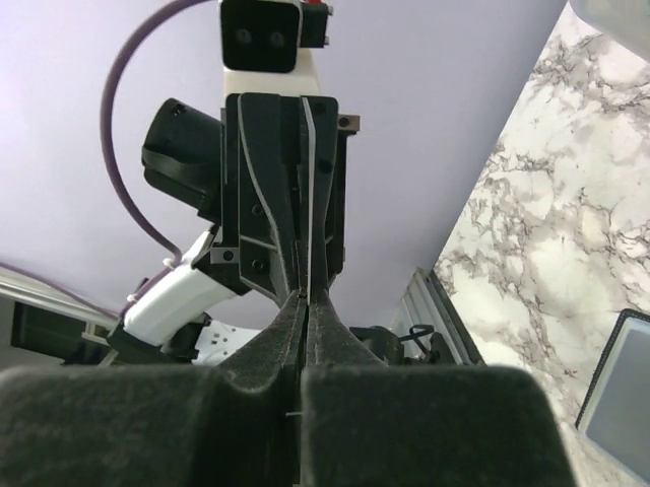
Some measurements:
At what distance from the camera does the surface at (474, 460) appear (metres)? 0.029 metres, roughly.
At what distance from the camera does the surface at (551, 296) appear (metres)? 0.396 metres, roughly.
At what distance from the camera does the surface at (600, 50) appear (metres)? 0.448 metres, roughly.
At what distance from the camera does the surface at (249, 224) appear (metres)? 0.217 metres, roughly.
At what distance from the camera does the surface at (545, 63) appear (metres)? 0.559 metres, roughly.
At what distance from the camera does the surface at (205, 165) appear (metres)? 0.288 metres, roughly.
